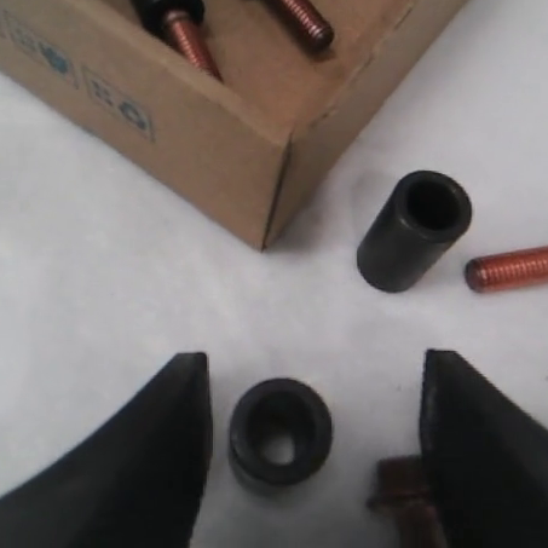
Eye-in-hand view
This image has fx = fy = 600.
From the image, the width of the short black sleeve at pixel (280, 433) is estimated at 0.8 inches.
